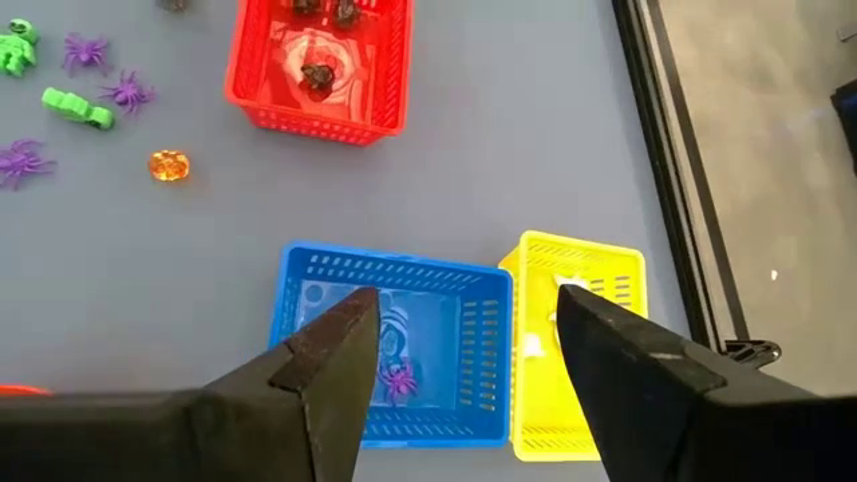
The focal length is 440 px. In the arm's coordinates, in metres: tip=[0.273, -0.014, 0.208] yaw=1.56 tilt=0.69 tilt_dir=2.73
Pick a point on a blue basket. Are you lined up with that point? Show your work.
Blue basket: pixel (403, 308)
Spot straight below the gripper: (347, 341)
Error right in the picture: about 0.041 m
Error up in the picture: about 0.025 m
Picture right, in the arm's axes = (cos(yaw), sin(yaw)) = (cos(1.56), sin(1.56)) = (0.011, 1.000)
Picture up, in the arm's axes = (-sin(yaw), cos(yaw)) = (-1.000, 0.011)
Move = error right * picture right + error up * picture up = 0.041 * (0.011, 1.000) + 0.025 * (-1.000, 0.011) = (-0.025, 0.041) m
Target = tip + move = (0.273, -0.014) + (-0.025, 0.041) = (0.248, 0.027) m
Distance to move = sqrt((-0.025)^2 + 0.041^2) = 0.048 m
Lined up (within 0.02 m)? 0.048 >= 0.02, so no
